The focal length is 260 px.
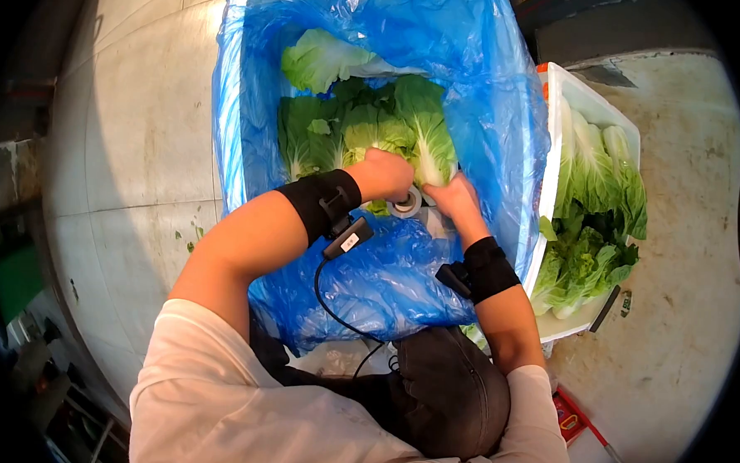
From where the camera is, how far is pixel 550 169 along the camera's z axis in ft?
1.140

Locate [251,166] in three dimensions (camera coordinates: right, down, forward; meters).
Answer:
(-0.154, -0.083, 0.299)

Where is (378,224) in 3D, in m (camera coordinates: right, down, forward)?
(0.015, -0.012, 0.463)

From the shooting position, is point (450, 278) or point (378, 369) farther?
point (378, 369)

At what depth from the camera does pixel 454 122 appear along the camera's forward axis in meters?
0.361

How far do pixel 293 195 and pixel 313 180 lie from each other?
0.117 ft

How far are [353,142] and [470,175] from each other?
0.240 m

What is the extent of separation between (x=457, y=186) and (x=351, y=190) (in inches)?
8.40

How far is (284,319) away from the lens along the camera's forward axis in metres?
0.332

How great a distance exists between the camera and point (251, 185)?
29.4 cm

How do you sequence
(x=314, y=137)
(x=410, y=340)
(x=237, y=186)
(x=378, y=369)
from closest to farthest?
(x=237, y=186) < (x=410, y=340) < (x=314, y=137) < (x=378, y=369)

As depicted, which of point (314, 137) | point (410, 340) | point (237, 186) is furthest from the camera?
point (314, 137)

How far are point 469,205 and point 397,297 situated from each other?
0.188 meters

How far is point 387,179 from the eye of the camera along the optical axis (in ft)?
1.083

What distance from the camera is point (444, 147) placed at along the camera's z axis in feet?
1.551

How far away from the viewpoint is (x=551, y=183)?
13.84 inches

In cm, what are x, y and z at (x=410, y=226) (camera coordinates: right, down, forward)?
(7.8, -1.1, 49.2)

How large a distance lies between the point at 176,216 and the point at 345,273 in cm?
51.0

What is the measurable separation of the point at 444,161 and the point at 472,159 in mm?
86

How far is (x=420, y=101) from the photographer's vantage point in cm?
49.9

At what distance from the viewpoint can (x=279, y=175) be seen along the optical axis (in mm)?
430

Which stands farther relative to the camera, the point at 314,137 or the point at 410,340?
the point at 314,137
